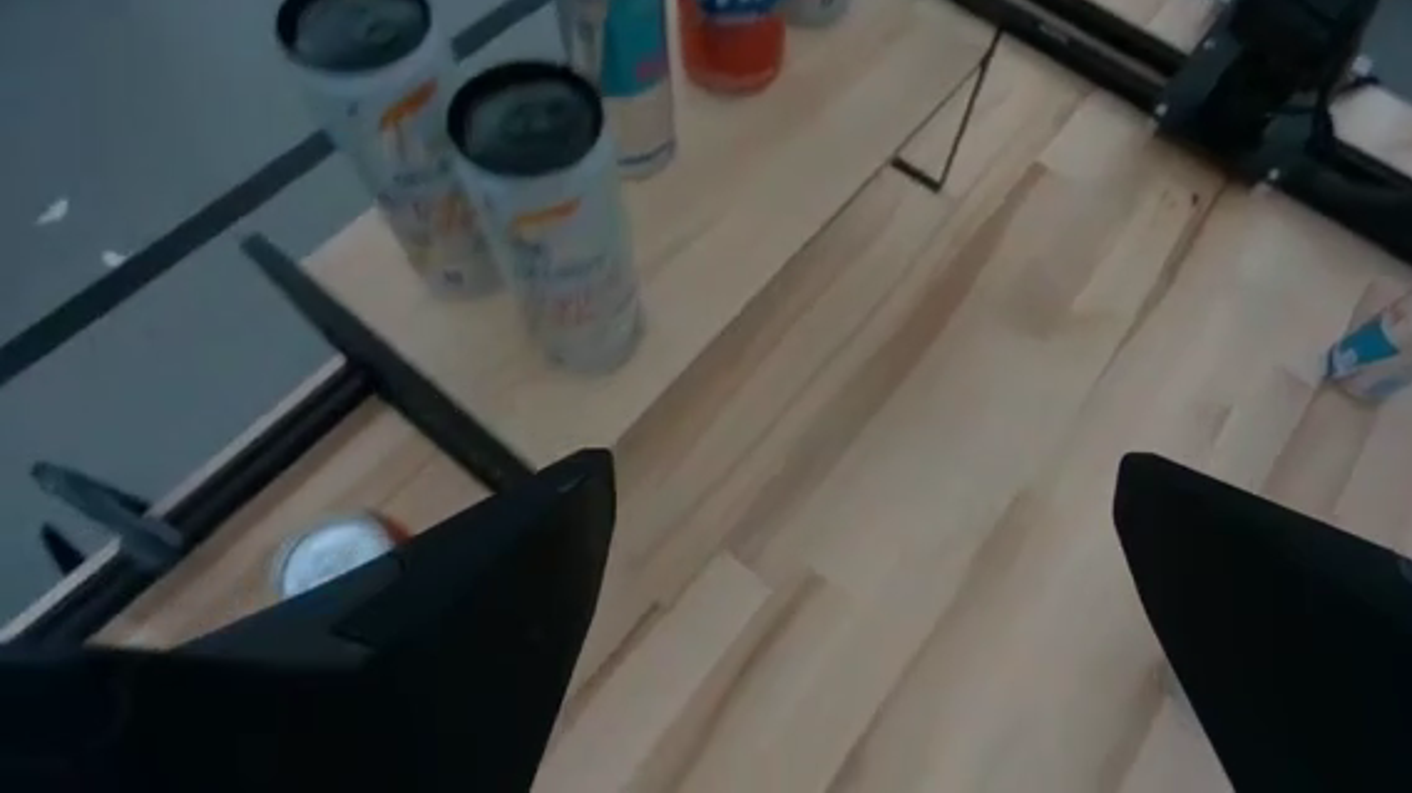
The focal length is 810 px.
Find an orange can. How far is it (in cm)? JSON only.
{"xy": [722, 68], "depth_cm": 47.4}
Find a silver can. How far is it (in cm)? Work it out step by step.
Location: (528, 125)
Edge pixels: (488, 236), (620, 200)
Apparent size = sqrt((620 - 488)**2 + (236 - 200)**2) = 137 px
Actual size ~ 5.1 cm
Depth = focal length * actual size / apparent size = 810 * 5.1 / 137 = 30.2 cm
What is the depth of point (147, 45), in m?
1.726
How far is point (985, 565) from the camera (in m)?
0.525
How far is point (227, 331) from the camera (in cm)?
144.8
